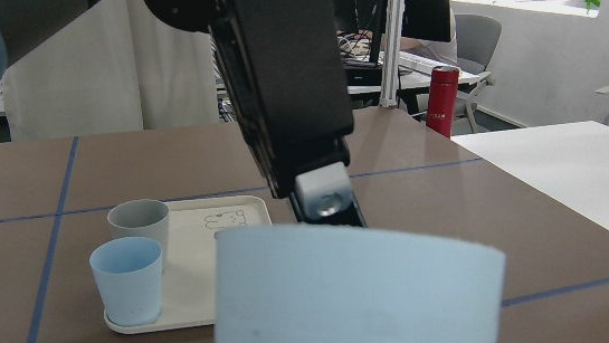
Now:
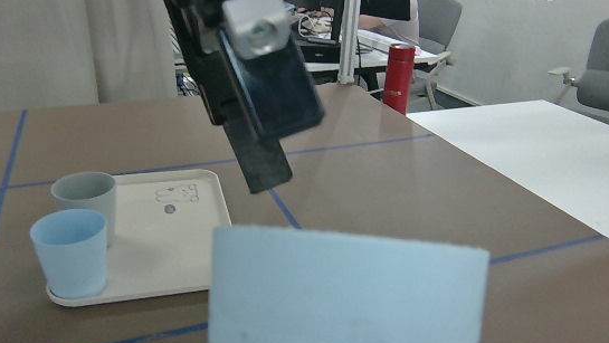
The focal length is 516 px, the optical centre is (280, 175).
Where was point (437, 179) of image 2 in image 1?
[488, 205]
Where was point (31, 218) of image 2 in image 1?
[88, 245]
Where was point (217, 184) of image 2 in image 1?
[264, 211]
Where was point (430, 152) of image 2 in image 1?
[479, 177]
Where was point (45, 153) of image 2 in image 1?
[97, 180]
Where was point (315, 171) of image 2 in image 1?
[362, 197]
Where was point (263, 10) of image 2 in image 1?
moved
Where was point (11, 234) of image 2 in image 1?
[68, 260]
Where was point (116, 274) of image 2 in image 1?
[170, 301]
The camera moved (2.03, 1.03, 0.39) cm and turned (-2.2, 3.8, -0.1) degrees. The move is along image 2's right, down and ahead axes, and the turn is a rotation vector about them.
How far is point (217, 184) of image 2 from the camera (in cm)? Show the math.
In image 1: (264, 211)
Lens distortion: small
Without the rotation = (264, 211) rotated by (2.2, -3.8, 0.1) degrees = (230, 191)
Shift in x = 230 - 217 = 13 px
Pixels from centre = 230 - 280 = -50 px
Depth = (focal length * move right - pixels from centre * move ahead) / shift = (516 * 2.03 - (-50) * 0.39) / 13 = (1047.48 - (-19.5)) / 13 = 1066.98 / 13 = 82.1 cm
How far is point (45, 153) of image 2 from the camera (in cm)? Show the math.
In image 1: (97, 180)
Lens distortion: small
Without the rotation = (97, 180) rotated by (2.2, -3.8, 0.1) degrees = (57, 160)
Shift in x = 57 - 45 = 12 px
Pixels from centre = 57 - 280 = -223 px
Depth = (focal length * move right - pixels from centre * move ahead) / shift = (516 * 2.03 - (-223) * 0.39) / 12 = (1047.48 - (-86.97)) / 12 = 1134.45 / 12 = 94.5 cm
